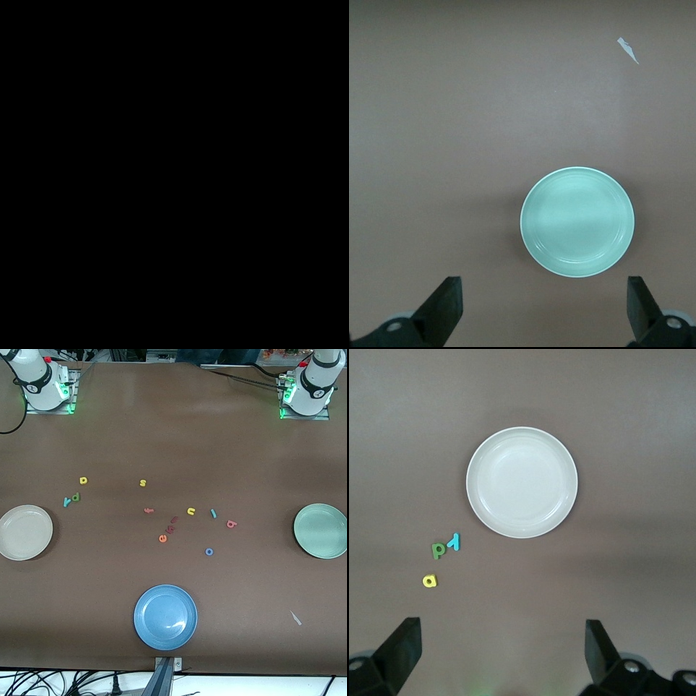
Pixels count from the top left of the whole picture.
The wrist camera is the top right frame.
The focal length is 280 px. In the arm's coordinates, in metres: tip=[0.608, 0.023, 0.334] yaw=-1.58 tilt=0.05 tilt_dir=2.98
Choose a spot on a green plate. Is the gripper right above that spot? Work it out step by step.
Green plate: at (577, 222)
Where the gripper would land: (558, 185)
Gap right in the picture ≈ 0.033 m
Gap up in the picture ≈ -0.067 m
Picture right, in the arm's axes = (cos(yaw), sin(yaw)) = (cos(-1.58), sin(-1.58)) = (-0.009, -1.000)
Picture up, in the arm's axes = (-sin(yaw), cos(yaw)) = (1.000, -0.009)
Move = gap right × picture right + gap up × picture up = 0.033 × (-0.009, -1.000) + (-0.067) × (1.000, -0.009) = (-0.067, -0.032) m
Target = tip + move = (0.608, 0.023) + (-0.067, -0.032) = (0.541, -0.009) m
Length of the move = √((-0.067)² + (-0.032)²) = 0.074 m
Lined up (within 0.02 m)? 0.074 ≥ 0.02, so no
